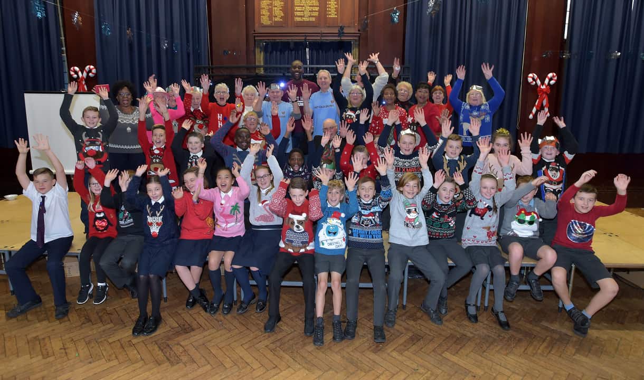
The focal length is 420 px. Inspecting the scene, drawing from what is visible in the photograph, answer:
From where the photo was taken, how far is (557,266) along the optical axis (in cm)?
335

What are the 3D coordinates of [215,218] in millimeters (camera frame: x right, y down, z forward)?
(-935, 252, 3658)

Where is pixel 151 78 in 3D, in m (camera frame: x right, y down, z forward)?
(-1.85, -1.21, 4.54)

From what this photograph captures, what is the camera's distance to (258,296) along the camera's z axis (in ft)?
11.7

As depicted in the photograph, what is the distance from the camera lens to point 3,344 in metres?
3.01

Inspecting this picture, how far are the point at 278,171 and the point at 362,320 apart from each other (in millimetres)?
1452

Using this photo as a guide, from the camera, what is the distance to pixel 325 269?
10.5 ft

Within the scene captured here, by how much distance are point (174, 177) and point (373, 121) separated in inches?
84.5

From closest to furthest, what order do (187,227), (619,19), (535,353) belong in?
(535,353)
(187,227)
(619,19)

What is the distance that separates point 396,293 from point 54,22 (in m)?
6.81

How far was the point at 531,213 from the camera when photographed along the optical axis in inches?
142

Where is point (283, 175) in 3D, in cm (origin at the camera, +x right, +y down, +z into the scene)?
(-36, -13, 385)

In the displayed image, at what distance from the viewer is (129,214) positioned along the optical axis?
12.0ft

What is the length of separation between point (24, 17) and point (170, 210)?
5.40 metres

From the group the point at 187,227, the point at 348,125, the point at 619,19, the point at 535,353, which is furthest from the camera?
the point at 619,19

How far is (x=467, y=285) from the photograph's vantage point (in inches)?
161

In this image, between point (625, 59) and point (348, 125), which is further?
point (625, 59)

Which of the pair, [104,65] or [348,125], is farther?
[104,65]

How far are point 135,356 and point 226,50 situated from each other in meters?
5.51

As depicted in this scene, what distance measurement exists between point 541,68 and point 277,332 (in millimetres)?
5915

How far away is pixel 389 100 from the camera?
4.39 meters

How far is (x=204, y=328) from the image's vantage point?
3.27 m
